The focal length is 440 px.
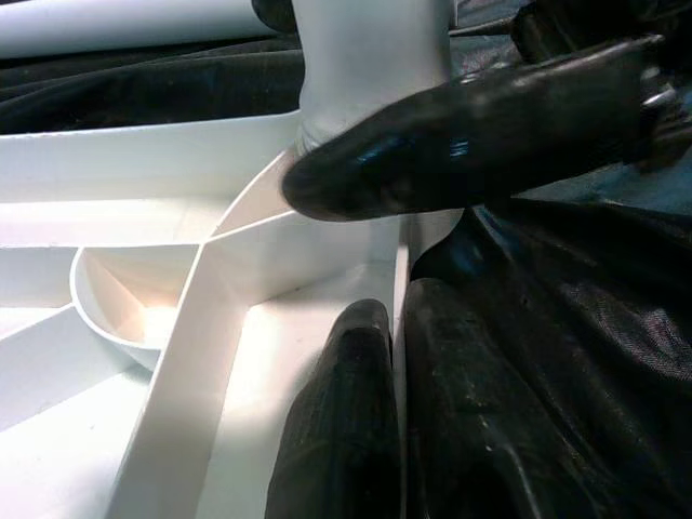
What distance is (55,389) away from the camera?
13.7 cm

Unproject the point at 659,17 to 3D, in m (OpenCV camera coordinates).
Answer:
(0.054, -0.042, 0.077)

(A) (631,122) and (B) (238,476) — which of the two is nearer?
(A) (631,122)

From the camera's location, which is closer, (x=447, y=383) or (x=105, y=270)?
(x=447, y=383)

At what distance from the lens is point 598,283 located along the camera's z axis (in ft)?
0.387

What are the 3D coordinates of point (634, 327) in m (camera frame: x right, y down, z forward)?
(0.071, 0.017, 0.108)

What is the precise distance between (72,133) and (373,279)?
0.469 ft

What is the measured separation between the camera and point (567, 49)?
9.1 centimetres

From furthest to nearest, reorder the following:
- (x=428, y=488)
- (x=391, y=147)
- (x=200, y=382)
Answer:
(x=200, y=382)
(x=391, y=147)
(x=428, y=488)

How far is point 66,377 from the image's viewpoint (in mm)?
136

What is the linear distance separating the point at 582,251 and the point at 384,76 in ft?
0.245

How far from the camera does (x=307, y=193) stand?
96 mm

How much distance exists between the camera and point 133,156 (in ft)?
0.616

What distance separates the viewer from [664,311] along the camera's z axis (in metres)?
0.109

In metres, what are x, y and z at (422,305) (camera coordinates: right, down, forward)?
(0.014, 0.009, 0.084)

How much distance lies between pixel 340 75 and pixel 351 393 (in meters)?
0.079

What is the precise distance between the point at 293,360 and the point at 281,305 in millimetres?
22

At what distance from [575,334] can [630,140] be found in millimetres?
52

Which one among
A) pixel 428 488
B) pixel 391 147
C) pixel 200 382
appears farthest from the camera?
pixel 200 382

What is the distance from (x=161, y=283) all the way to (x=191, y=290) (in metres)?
0.030

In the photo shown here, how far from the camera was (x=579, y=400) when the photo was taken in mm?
103

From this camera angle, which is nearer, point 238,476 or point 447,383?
point 447,383

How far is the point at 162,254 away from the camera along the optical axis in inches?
5.29
